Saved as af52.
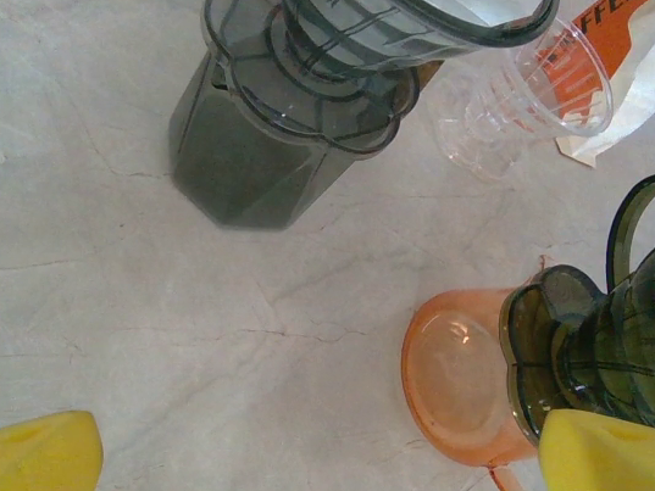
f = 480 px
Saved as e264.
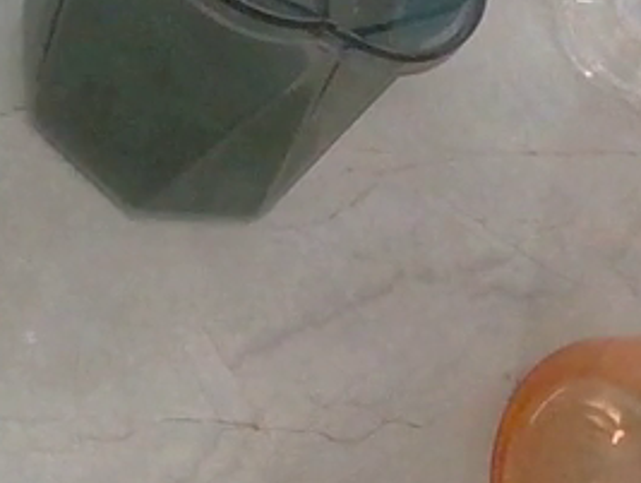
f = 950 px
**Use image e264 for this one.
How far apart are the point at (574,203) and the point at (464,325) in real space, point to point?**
7.3 centimeters

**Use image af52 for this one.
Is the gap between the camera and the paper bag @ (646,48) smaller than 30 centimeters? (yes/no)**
no

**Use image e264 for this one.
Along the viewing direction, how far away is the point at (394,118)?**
31.2 centimeters

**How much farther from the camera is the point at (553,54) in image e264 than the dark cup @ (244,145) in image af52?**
16.0 centimeters

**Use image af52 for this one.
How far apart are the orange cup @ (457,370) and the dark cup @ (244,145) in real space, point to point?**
18.7 centimeters

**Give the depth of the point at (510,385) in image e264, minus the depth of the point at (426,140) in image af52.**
-6.4 centimeters

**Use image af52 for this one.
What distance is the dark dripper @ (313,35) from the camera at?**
16.4 centimeters

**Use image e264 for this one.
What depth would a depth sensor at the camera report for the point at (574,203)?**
33.6 centimeters

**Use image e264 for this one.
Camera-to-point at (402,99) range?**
31.7 centimeters

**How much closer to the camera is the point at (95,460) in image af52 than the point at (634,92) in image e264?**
27.6 centimeters

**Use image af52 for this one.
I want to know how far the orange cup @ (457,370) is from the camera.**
28.9 centimeters

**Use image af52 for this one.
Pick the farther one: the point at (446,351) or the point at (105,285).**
the point at (446,351)

